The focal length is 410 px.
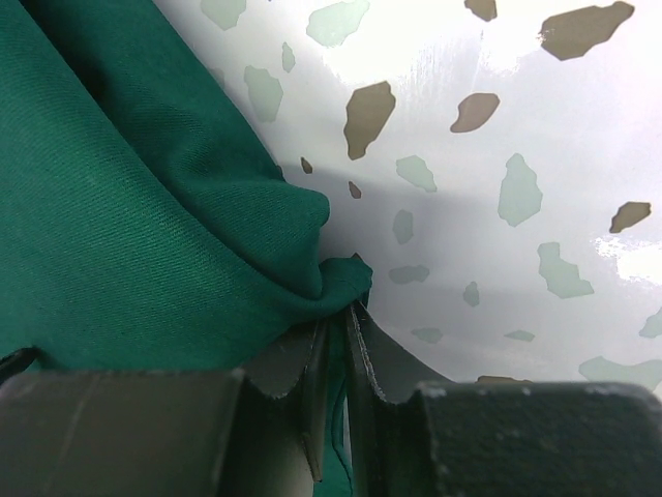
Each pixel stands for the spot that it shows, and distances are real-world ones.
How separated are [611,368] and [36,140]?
0.170 m

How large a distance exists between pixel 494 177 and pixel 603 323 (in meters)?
0.052

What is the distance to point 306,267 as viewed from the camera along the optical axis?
12.1 cm

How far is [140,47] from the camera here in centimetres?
12.8

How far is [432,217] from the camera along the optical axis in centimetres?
12.7

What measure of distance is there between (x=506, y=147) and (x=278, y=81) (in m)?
0.075

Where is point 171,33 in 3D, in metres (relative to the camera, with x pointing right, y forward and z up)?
(-0.057, 0.136, 0.075)

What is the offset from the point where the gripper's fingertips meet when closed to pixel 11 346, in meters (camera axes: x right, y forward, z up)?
(-0.130, 0.011, -0.019)

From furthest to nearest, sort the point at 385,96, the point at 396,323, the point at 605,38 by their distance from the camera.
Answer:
1. the point at 396,323
2. the point at 385,96
3. the point at 605,38

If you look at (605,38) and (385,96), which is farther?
(385,96)

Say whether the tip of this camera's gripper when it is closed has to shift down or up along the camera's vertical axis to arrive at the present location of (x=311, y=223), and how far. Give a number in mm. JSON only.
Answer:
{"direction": "up", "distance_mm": 28}

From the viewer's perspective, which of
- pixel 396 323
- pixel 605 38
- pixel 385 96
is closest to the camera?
pixel 605 38

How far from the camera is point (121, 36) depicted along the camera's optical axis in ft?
0.415

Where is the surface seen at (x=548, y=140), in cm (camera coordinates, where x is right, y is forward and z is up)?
(5.5, 10.6, 3.0)

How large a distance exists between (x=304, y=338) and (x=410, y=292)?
0.171ft

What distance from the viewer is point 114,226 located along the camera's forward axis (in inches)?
4.13

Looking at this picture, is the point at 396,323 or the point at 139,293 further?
the point at 396,323

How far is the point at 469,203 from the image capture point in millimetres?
121

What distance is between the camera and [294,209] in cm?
12.4

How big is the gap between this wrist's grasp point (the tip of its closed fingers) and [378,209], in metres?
0.039

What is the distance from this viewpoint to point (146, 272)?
108mm

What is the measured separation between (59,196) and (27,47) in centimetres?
3.6

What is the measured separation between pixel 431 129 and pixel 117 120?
93 millimetres

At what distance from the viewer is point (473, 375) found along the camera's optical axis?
0.141 metres

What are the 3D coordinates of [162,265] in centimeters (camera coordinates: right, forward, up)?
(-4.6, 10.5, -0.3)

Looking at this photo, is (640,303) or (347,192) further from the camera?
(347,192)

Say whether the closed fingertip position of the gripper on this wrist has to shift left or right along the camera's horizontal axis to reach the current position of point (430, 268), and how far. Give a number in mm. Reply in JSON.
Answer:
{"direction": "right", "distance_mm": 31}
